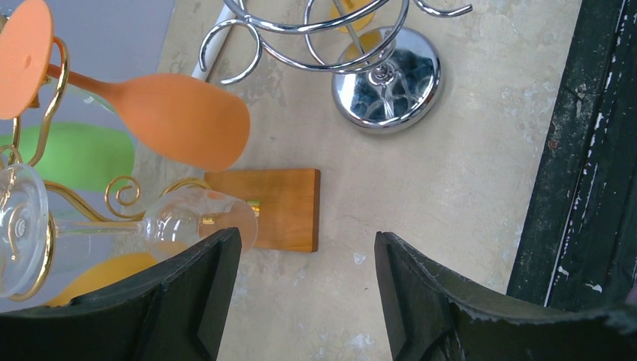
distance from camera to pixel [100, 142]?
14.4 in
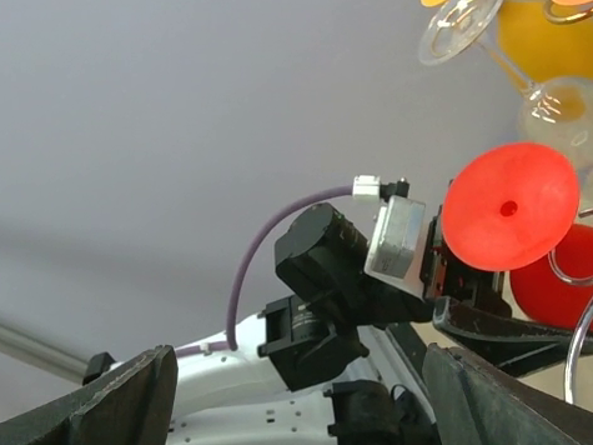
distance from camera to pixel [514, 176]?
11.6 in
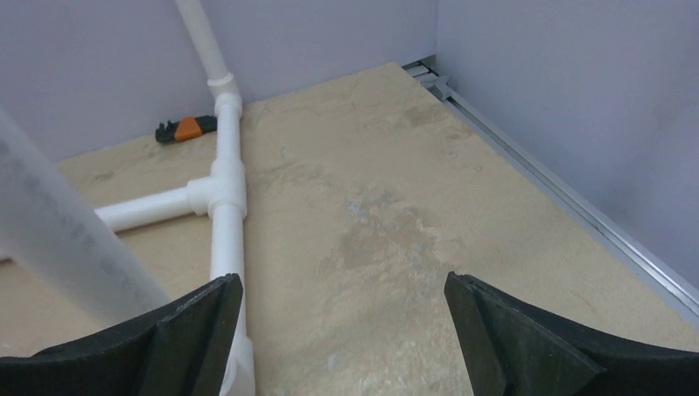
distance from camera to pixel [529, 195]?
12.9 in
